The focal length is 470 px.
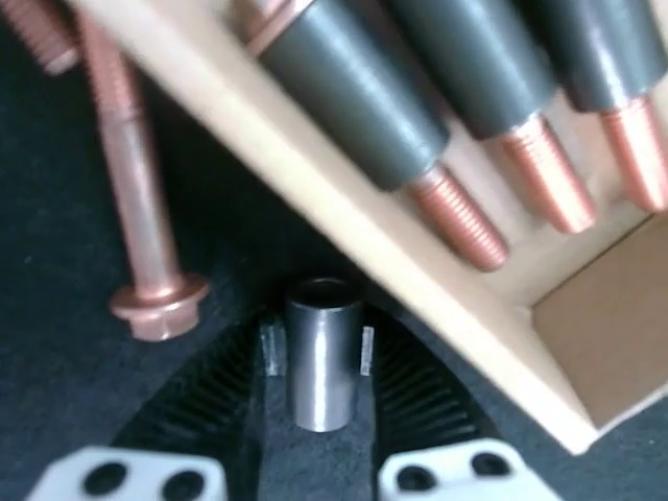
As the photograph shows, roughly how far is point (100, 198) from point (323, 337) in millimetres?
58

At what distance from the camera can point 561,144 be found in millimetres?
96

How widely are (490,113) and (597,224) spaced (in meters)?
0.05

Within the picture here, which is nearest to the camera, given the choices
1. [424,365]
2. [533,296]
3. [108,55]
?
[108,55]

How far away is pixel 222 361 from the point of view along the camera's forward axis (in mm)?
99

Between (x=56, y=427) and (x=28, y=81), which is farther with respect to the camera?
(x=56, y=427)

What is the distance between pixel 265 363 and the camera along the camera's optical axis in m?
0.11

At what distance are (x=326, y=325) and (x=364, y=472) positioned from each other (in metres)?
0.07

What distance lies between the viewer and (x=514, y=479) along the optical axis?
0.239ft

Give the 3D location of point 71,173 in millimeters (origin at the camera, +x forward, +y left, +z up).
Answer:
(102, 55, 15)

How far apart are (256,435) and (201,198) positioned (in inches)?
2.05

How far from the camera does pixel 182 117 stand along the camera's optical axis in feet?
0.33

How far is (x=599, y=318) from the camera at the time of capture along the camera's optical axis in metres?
0.11

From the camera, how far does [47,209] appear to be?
0.345 ft

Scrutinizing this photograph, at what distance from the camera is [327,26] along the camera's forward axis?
0.08 m

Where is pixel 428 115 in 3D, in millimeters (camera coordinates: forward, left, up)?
(87, -18, 24)

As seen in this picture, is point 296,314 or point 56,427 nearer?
point 296,314
